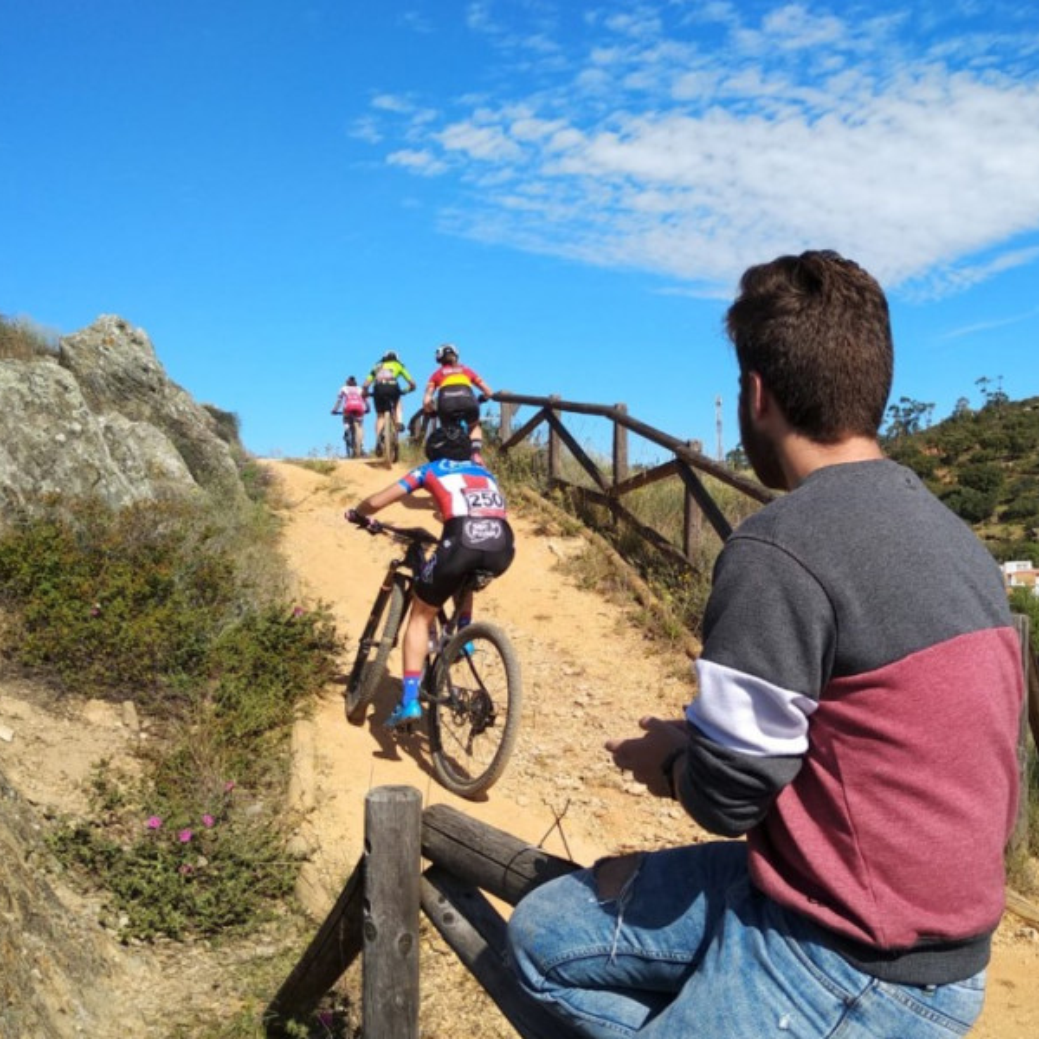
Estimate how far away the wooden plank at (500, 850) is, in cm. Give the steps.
Opposite edges: (424, 809), (567, 873)
Real size ≈ 35.5 cm
Size in the image = √((567 − 424)² + (873 − 809)²) = 157 px
Focal length ≈ 1130 px
Distance from the camera = focal length × real size / size in the image = 1130 × 35.5 / 157 = 255.5 cm
